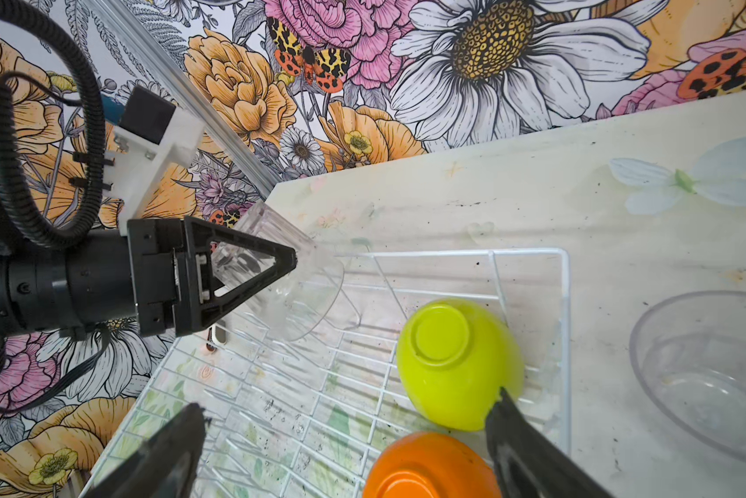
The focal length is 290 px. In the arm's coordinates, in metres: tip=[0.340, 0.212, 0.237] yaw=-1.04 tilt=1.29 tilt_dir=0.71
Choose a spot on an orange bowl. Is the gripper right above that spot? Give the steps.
Orange bowl: at (427, 466)
Going straight down, the gripper lands at: (474, 488)
Offset right in the image ≈ -0.025 m
Offset up in the image ≈ 0.012 m
Image right, in the arm's axes = (cos(yaw), sin(yaw)) = (cos(-1.04), sin(-1.04)) = (0.506, -0.862)
Image up, in the arm's axes = (-sin(yaw), cos(yaw)) = (0.862, 0.506)
Move = offset right * image right + offset up * image up = -0.025 * (0.506, -0.862) + 0.012 * (0.862, 0.506) = (-0.002, 0.028) m
Goal = tip + move = (0.340, 0.212) + (-0.002, 0.028) = (0.338, 0.240) m
Length of the move = sqrt((-0.002)^2 + 0.028^2) = 0.028 m
Lined up (within 0.02 m)? 0.028 >= 0.02, so no
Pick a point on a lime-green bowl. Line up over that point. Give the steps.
Lime-green bowl: at (459, 358)
Going straight down, the gripper lands at: (474, 488)
Offset right in the image ≈ 0.017 m, after correcting for the viewing angle (in raw pixels, the point is left of the landing spot)
Offset up in the image ≈ 0.072 m
Image right, in the arm's axes = (cos(yaw), sin(yaw)) = (cos(-1.04), sin(-1.04)) = (0.506, -0.862)
Image up, in the arm's axes = (-sin(yaw), cos(yaw)) = (0.862, 0.506)
Move = offset right * image right + offset up * image up = 0.017 * (0.506, -0.862) + 0.072 * (0.862, 0.506) = (0.071, 0.022) m
Goal = tip + move = (0.340, 0.212) + (0.071, 0.022) = (0.411, 0.234) m
Length of the move = sqrt(0.071^2 + 0.022^2) = 0.074 m
Lined up before the move (within 0.02 m)? 0.074 >= 0.02, so no
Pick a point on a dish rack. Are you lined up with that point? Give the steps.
Dish rack: at (307, 405)
Going straight down, the gripper lands at: (474, 488)
Offset right in the image ≈ -0.194 m
Offset up in the image ≈ 0.100 m
Image right, in the arm's axes = (cos(yaw), sin(yaw)) = (cos(-1.04), sin(-1.04)) = (0.506, -0.862)
Image up, in the arm's axes = (-sin(yaw), cos(yaw)) = (0.862, 0.506)
Move = offset right * image right + offset up * image up = -0.194 * (0.506, -0.862) + 0.100 * (0.862, 0.506) = (-0.012, 0.218) m
Goal = tip + move = (0.340, 0.212) + (-0.012, 0.218) = (0.328, 0.430) m
Length of the move = sqrt((-0.012)^2 + 0.218^2) = 0.218 m
Lined up (within 0.02 m)? 0.218 >= 0.02, so no
